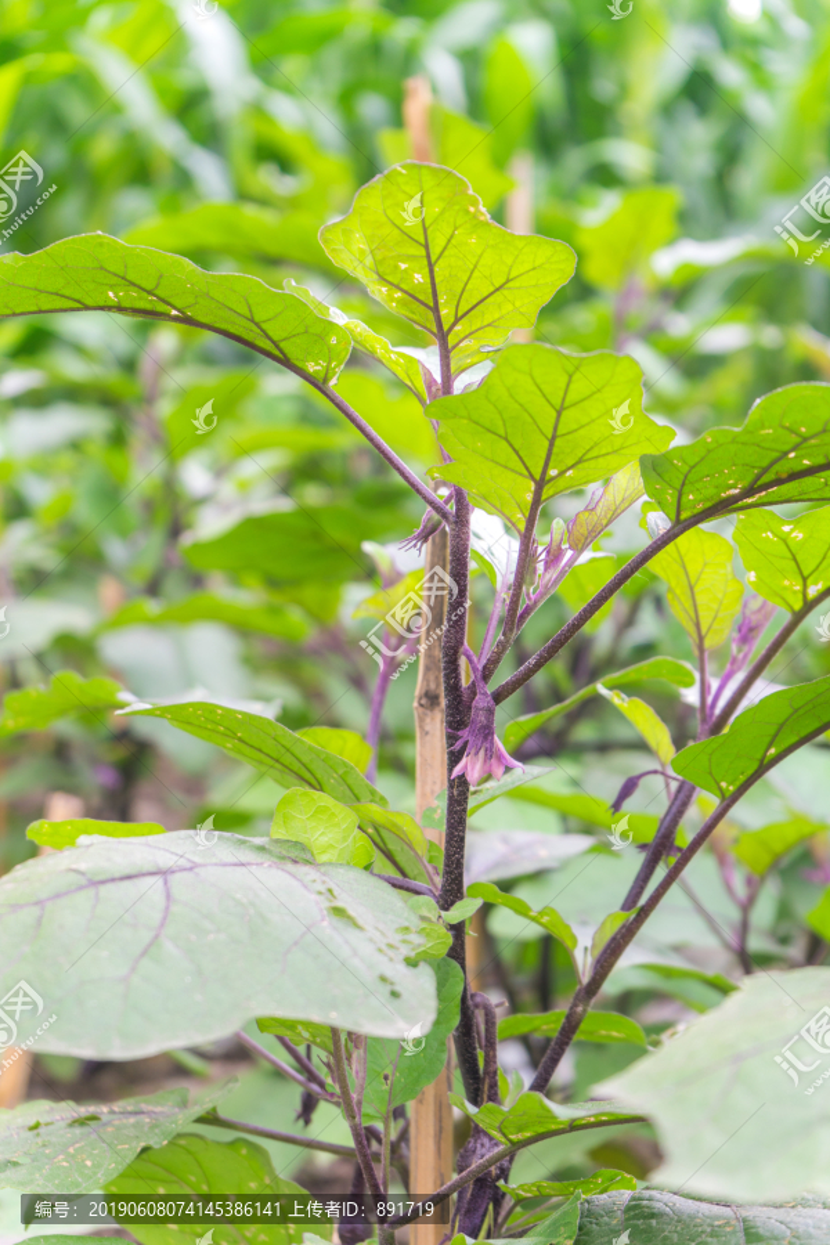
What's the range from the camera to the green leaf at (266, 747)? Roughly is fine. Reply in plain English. 708 mm or so.
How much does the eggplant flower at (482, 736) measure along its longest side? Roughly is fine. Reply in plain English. Roughly 70 mm.
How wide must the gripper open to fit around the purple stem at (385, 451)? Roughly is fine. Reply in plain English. I'd put it at 6 mm.
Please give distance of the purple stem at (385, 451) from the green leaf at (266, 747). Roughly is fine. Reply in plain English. Somewhere around 183 mm.
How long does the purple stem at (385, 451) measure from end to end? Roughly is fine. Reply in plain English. It measures roughly 115 mm.
